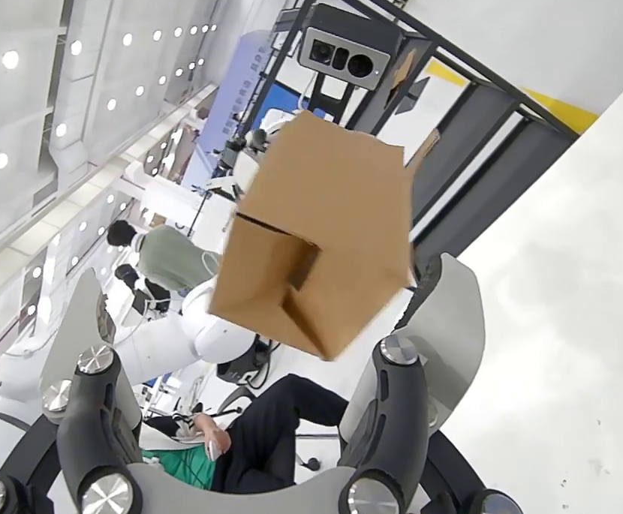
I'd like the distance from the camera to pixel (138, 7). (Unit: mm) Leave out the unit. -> 4395
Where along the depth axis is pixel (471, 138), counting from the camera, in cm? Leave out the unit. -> 119.3
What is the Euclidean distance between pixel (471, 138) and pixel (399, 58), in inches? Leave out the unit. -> 14.6
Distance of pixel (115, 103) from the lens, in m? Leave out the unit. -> 5.019
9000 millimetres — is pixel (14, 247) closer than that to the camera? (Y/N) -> Y
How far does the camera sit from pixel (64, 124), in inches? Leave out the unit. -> 167.1
